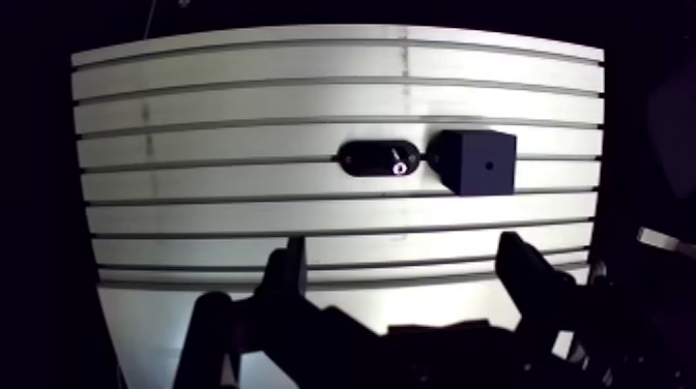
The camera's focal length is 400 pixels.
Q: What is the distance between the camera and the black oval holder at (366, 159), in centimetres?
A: 49.3 centimetres.
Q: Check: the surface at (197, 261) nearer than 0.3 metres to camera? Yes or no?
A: No.
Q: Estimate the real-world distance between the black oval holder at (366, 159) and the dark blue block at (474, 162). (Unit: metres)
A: 0.134 metres.
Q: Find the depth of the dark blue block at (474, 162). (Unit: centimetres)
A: 44.7 centimetres.
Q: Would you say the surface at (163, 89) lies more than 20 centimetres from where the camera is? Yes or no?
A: Yes.
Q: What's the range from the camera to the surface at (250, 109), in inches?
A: 19.3 inches.
